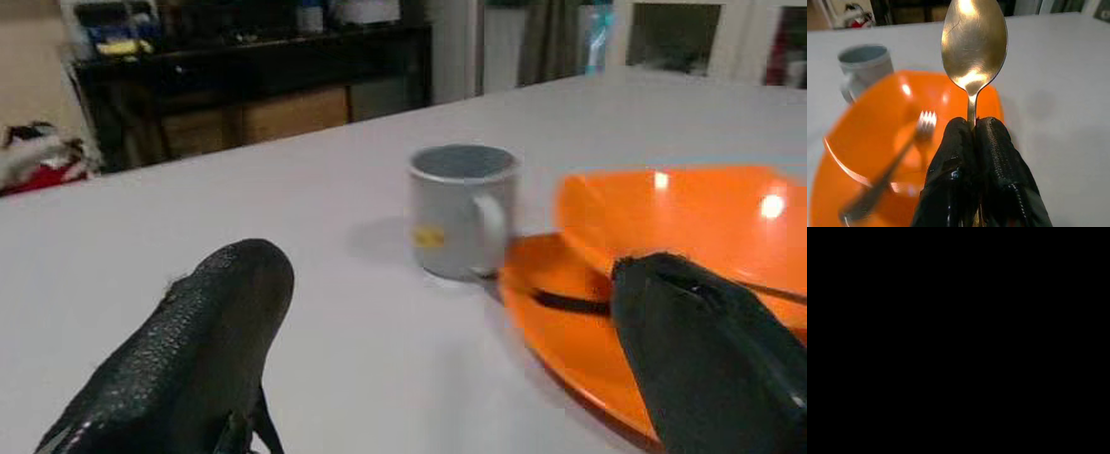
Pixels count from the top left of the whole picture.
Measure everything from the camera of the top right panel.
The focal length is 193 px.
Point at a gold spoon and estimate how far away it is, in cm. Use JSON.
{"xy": [973, 45], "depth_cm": 11.8}
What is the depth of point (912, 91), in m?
0.281
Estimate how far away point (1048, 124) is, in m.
0.298
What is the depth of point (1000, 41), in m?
0.113
